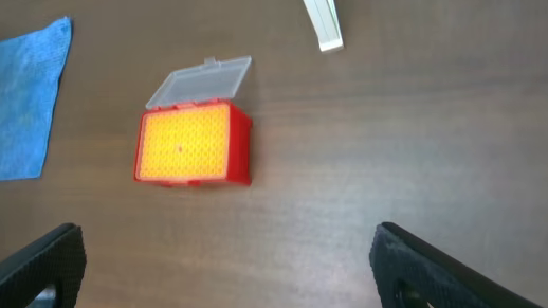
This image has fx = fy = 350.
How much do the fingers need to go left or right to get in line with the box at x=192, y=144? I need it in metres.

left by 0.042

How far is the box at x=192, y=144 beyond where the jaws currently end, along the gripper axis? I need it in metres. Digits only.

0.242

